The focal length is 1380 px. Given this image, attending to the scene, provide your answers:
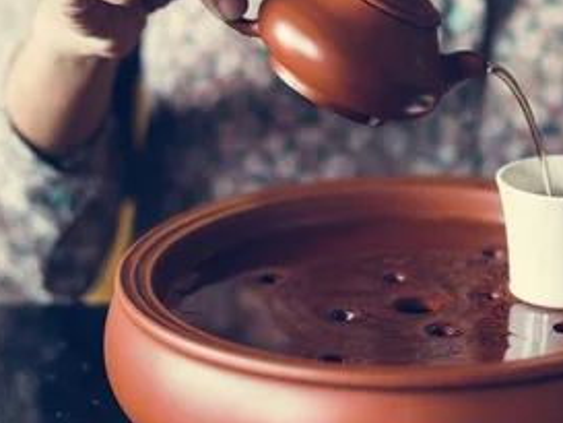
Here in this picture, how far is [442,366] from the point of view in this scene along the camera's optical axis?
0.51 metres

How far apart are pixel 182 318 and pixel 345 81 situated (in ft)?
0.41

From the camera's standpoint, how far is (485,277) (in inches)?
25.8

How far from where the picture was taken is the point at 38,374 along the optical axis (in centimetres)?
71

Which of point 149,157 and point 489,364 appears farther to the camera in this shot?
point 149,157

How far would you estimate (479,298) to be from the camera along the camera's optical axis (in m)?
0.63

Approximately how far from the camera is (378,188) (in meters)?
0.72

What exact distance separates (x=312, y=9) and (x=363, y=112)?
0.16 ft

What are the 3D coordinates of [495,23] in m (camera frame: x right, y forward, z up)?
(0.14, 0.90, 0.12)

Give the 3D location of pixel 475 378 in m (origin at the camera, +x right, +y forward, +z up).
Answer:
(0.07, 0.49, -0.06)

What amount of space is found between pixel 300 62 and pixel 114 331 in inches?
5.4

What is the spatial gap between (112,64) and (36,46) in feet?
0.15

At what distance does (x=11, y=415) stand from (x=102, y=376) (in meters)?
0.06

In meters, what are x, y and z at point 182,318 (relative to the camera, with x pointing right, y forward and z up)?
(-0.04, 0.60, -0.05)

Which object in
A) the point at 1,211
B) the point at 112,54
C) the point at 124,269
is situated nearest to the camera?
the point at 124,269

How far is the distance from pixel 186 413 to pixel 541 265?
6.8 inches

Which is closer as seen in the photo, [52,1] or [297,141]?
[52,1]

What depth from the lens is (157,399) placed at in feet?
1.81

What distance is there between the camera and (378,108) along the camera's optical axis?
0.58 meters

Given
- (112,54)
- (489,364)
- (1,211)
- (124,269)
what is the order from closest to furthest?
(489,364), (124,269), (112,54), (1,211)

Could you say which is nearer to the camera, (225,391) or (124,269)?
(225,391)

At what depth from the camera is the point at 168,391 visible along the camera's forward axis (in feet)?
1.79

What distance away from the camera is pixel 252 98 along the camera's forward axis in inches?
36.0
